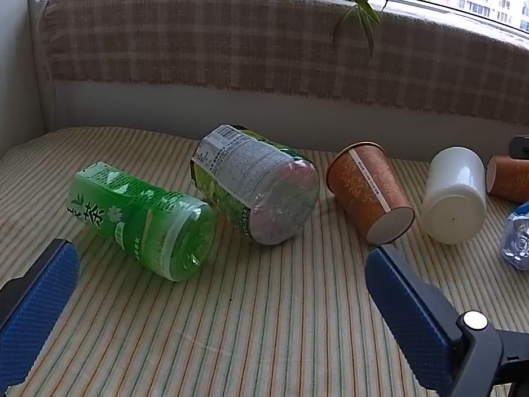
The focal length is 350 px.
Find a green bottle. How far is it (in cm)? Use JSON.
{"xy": [166, 228], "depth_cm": 22.9}
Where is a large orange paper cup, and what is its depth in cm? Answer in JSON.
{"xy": [363, 183], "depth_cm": 29.5}
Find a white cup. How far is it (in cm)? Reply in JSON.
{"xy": [454, 208], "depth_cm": 26.6}
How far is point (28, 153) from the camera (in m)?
0.42
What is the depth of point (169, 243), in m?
0.23
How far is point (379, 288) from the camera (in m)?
0.09
